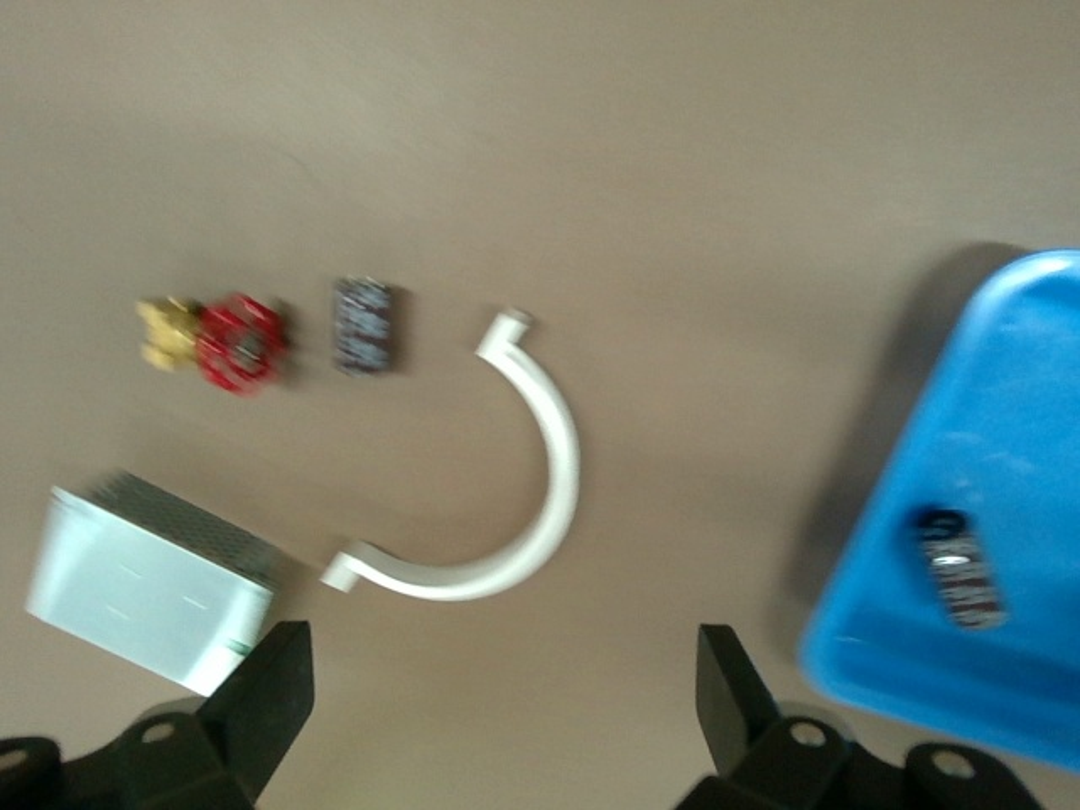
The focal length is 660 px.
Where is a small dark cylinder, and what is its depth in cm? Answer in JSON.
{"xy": [363, 324], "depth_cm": 33.5}
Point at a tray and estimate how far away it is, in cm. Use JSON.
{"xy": [994, 456], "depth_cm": 34.5}
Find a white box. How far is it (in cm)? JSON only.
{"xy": [152, 583], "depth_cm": 38.4}
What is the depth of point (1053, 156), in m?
0.302
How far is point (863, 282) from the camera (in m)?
0.328
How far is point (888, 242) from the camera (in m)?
0.321
